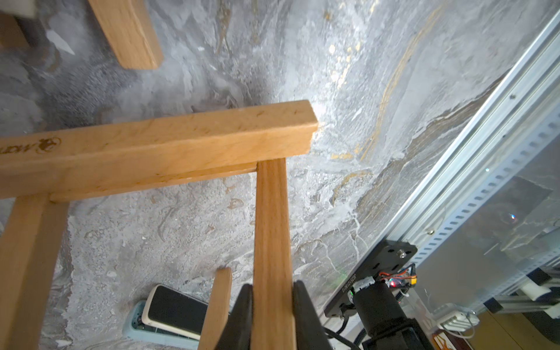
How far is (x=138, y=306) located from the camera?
24.5 cm

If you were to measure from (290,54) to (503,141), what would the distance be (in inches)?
10.34

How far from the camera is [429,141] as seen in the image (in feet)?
0.66

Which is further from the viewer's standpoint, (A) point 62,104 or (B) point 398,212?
(B) point 398,212

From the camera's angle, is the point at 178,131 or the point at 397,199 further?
the point at 397,199

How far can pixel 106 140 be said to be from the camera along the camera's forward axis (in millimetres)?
101

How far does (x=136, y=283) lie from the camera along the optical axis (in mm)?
235

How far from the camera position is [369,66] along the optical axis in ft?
0.49

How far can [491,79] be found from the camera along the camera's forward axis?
0.18 m

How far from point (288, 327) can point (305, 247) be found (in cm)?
18.5

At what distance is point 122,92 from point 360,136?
0.621ft

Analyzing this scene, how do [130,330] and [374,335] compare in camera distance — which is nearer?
[130,330]

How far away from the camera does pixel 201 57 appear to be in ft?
0.42

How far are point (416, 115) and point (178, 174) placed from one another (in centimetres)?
20.7

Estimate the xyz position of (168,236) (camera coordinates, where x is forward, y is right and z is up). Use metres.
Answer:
(0.204, -0.110, -0.056)

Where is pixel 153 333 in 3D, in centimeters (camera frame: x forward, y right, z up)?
(23.9, -14.9, -17.7)

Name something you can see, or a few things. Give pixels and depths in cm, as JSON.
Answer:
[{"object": "thin strut", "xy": [218, 303], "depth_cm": 19.9}, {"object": "upright leg", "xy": [271, 227], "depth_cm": 10.1}]

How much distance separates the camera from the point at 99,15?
8.7cm
